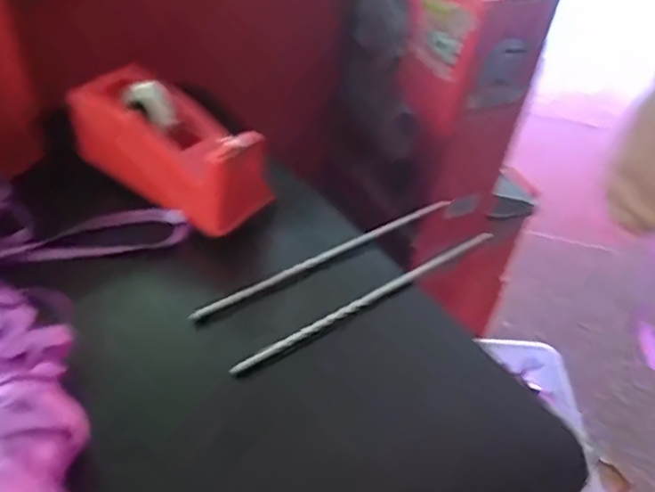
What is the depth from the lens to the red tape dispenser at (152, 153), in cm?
45.8
